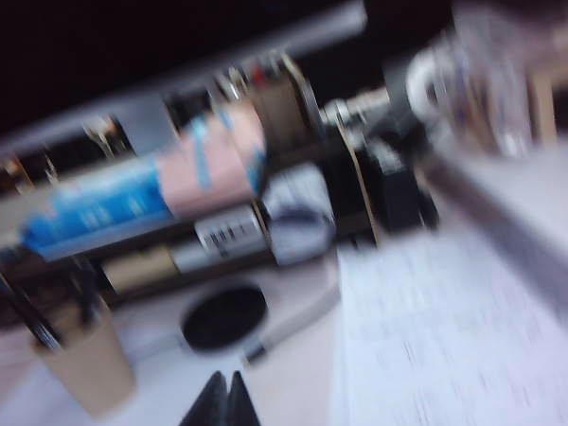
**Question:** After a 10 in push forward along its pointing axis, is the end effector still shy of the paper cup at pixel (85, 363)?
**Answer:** Nope.

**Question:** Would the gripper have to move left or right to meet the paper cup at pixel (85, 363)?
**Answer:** left

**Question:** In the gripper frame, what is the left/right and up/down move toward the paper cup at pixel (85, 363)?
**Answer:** Left by 6.4 in and down by 9.5 in.

